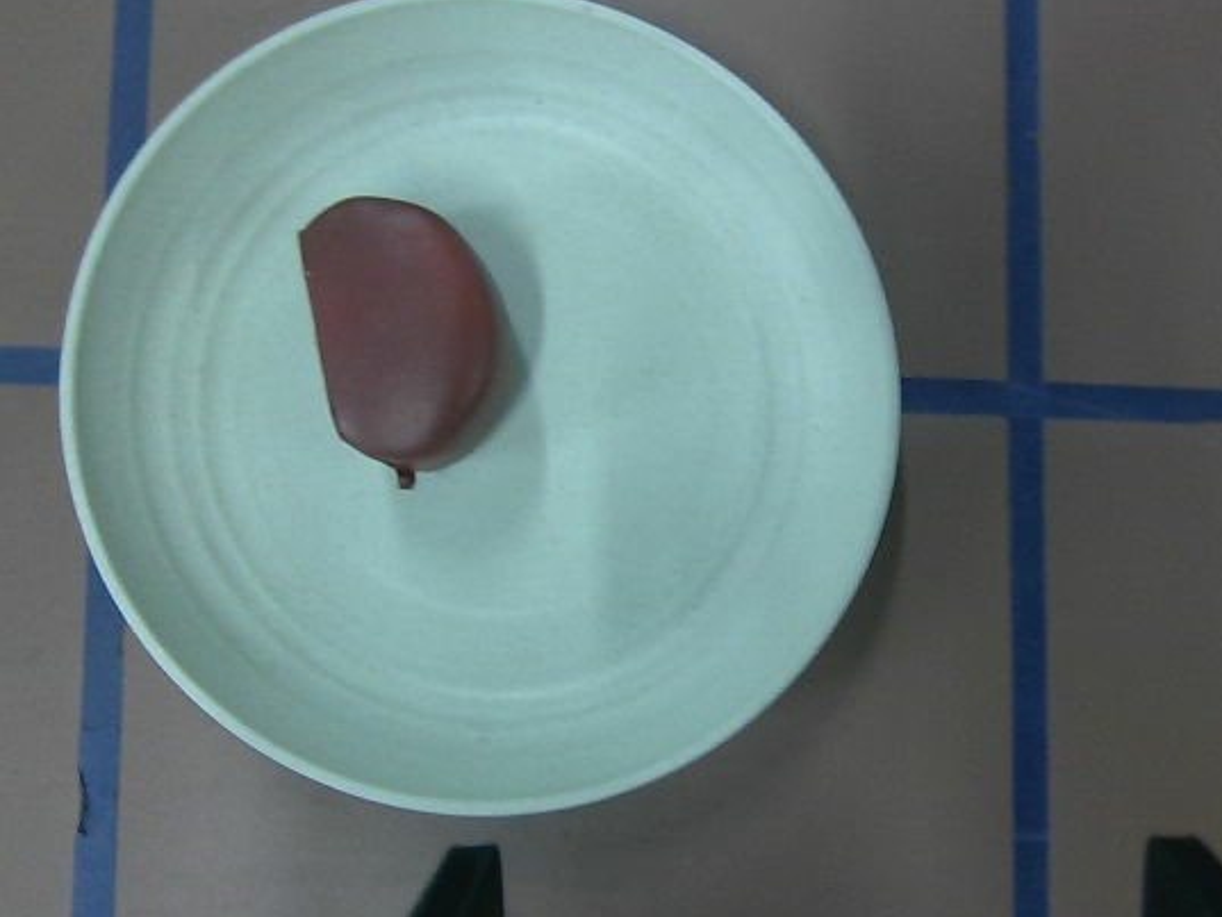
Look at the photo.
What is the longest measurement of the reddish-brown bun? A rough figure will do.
6 centimetres.
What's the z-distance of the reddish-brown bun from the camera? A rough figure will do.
24 centimetres.
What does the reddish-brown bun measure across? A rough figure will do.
4 centimetres.
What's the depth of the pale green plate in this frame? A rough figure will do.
28 centimetres.
